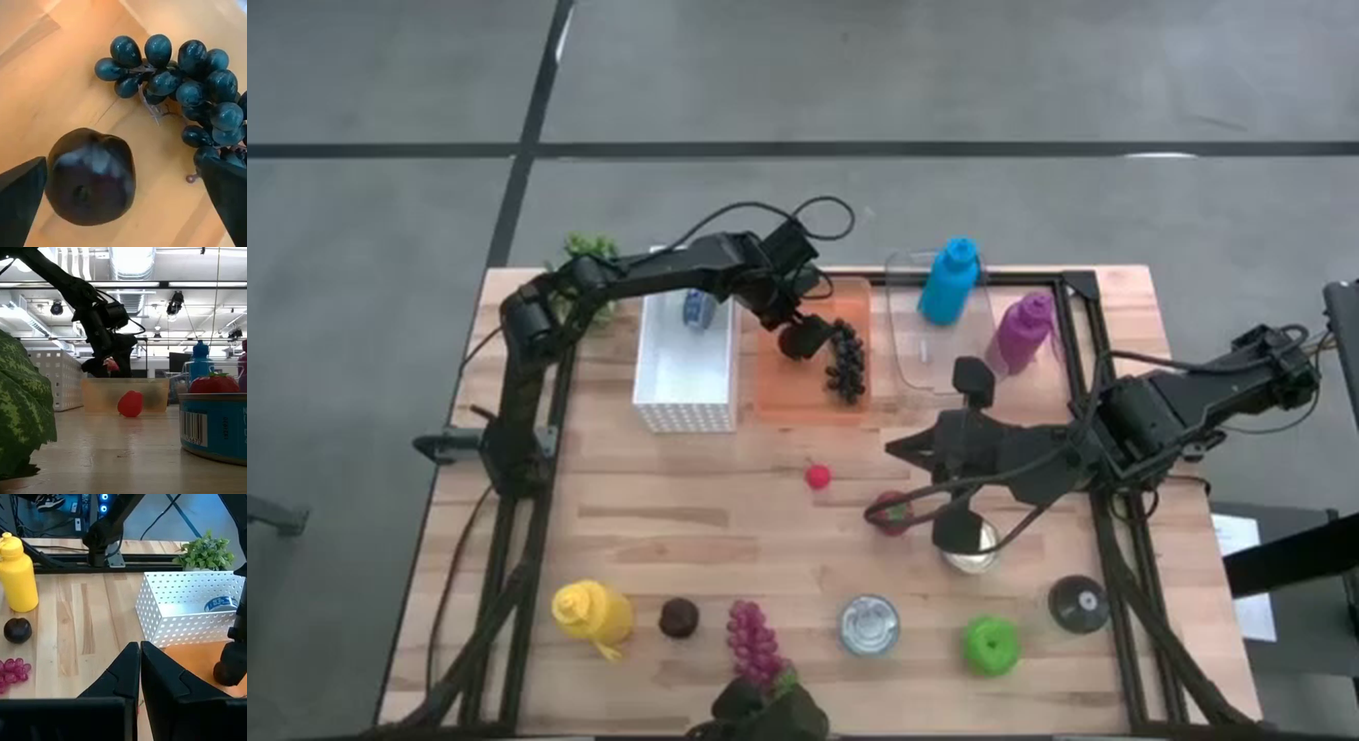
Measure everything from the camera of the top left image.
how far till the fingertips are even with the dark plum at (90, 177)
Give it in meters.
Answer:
Roughly 0.006 m.
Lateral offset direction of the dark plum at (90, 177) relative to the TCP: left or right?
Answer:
Easy: left.
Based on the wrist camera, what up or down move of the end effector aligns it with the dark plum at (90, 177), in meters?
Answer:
You need 0.012 m down.
